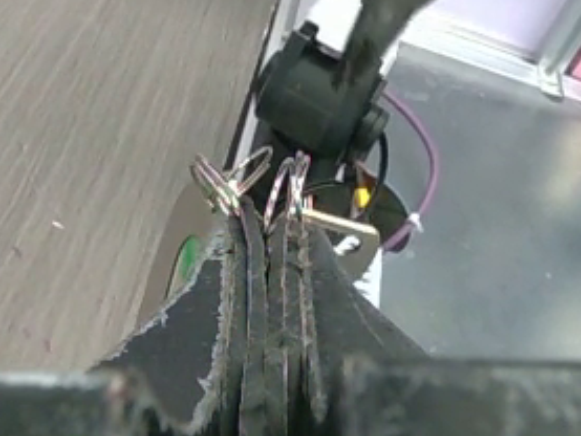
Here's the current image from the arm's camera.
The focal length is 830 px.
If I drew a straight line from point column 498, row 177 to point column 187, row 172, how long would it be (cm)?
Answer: 28.1 cm
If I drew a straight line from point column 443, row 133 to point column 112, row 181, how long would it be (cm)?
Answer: 31.2 cm
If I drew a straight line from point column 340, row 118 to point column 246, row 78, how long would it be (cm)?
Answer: 21.7 cm
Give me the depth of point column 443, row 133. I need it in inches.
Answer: 29.6 in
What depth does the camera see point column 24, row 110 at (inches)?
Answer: 24.5 in
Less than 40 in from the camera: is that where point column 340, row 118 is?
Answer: Yep
